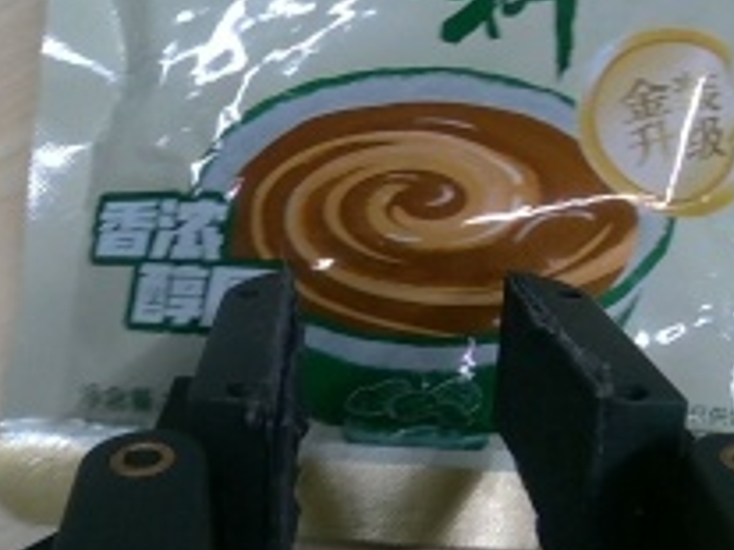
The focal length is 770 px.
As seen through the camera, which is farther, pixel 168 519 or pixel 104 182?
pixel 104 182

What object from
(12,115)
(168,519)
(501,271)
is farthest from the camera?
(12,115)

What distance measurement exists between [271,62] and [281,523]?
0.249 feet

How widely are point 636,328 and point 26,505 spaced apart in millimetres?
97

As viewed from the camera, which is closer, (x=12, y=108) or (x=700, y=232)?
(x=700, y=232)

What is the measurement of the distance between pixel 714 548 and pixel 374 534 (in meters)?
0.061

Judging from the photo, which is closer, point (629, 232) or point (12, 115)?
point (629, 232)

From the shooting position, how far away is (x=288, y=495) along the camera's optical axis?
0.273 feet

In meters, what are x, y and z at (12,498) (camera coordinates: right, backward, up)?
(-0.055, -0.117, -0.035)

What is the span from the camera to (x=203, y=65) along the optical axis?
0.410ft

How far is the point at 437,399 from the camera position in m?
0.116

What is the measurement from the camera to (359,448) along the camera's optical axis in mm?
117

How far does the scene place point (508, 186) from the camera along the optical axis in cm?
11.6

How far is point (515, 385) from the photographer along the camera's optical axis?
0.091 meters

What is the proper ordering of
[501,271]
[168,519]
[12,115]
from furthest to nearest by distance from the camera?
[12,115] → [501,271] → [168,519]

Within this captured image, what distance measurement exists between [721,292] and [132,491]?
9.4 cm

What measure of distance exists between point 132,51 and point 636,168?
83mm

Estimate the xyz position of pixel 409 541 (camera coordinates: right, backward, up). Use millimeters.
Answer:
(6, -114, -40)

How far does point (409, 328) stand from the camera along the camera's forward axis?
0.116 m

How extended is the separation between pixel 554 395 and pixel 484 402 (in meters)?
0.036

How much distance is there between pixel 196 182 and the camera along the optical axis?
0.396 ft

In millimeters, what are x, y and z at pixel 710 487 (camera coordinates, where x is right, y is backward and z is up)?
(29, -65, -18)

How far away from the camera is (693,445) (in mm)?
70
